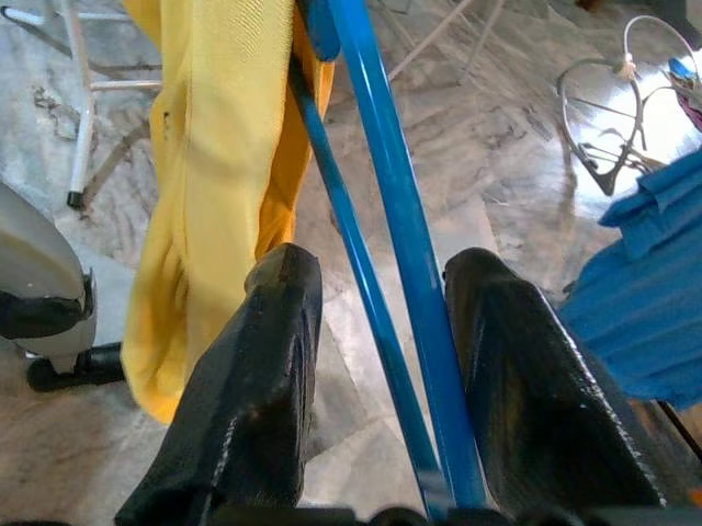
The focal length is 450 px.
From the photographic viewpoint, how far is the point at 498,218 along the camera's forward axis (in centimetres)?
131.5

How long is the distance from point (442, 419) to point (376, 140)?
54 millimetres

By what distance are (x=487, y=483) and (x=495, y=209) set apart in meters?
1.335

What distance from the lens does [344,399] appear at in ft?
3.015

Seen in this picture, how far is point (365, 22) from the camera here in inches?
3.73

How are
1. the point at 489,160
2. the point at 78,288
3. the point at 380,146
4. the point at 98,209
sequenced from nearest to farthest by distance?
1. the point at 380,146
2. the point at 78,288
3. the point at 98,209
4. the point at 489,160

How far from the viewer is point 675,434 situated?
1.118 meters

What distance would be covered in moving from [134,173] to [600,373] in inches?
44.01

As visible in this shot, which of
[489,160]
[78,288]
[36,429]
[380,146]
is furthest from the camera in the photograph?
[489,160]

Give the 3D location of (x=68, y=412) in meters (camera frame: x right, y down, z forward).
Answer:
(-0.478, 0.262, 0.751)

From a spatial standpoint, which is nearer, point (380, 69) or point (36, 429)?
point (380, 69)

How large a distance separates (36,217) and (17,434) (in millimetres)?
479

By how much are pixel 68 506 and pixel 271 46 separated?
83.8 cm

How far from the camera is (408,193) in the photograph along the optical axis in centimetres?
8.5

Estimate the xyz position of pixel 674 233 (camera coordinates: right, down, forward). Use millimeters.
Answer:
(468, -35, 637)

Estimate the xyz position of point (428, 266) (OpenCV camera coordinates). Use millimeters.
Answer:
(15, 2, 84)

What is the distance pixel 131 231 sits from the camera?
0.952 metres

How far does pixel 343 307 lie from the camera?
39.99 inches

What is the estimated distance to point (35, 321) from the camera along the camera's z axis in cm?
47.8

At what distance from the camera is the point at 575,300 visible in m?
0.800

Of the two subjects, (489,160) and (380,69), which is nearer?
(380,69)

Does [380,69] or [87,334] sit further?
[87,334]

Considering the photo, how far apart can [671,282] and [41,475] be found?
40.94 inches
